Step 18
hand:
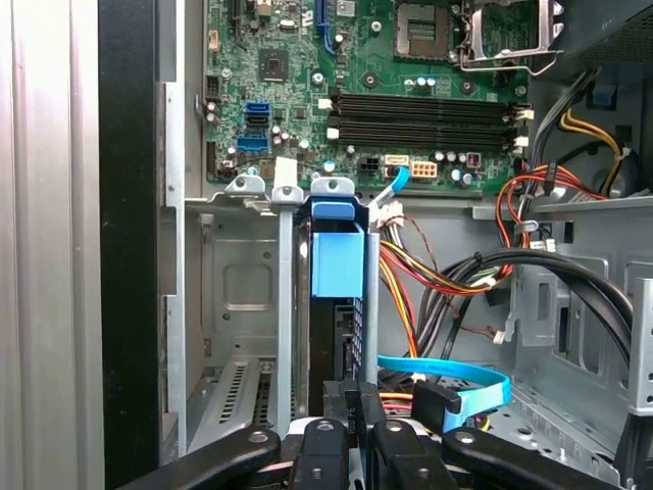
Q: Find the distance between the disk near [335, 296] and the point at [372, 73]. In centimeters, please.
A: 21.0 cm.
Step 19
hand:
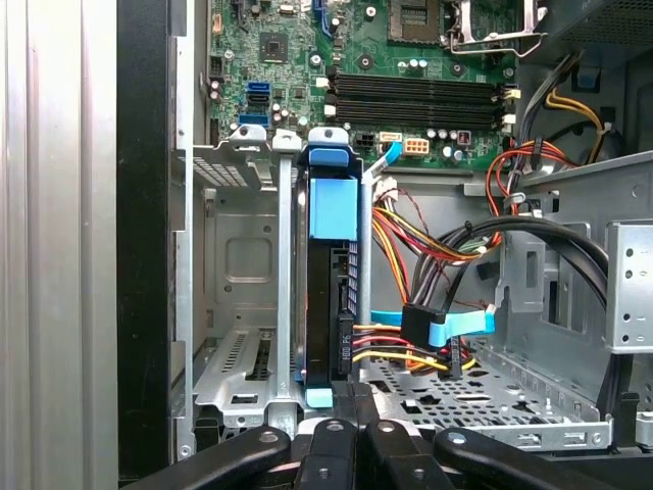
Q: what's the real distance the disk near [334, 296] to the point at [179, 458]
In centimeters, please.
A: 9.3 cm.
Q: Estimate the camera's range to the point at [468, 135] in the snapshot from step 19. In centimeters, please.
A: 32.6 cm.
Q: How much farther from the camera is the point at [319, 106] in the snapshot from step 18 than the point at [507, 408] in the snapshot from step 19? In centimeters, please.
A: 5.9 cm.
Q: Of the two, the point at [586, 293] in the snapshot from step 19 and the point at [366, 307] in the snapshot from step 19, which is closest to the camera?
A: The point at [366, 307] in the snapshot from step 19.
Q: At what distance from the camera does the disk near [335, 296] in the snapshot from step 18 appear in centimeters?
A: 16.6 cm.
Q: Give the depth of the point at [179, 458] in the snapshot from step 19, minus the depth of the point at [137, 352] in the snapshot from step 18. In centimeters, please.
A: 2.2 cm.
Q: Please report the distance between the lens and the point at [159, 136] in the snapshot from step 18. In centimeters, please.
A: 14.3 cm.
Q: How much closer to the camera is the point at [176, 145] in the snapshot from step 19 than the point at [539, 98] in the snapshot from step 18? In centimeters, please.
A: 16.9 cm.
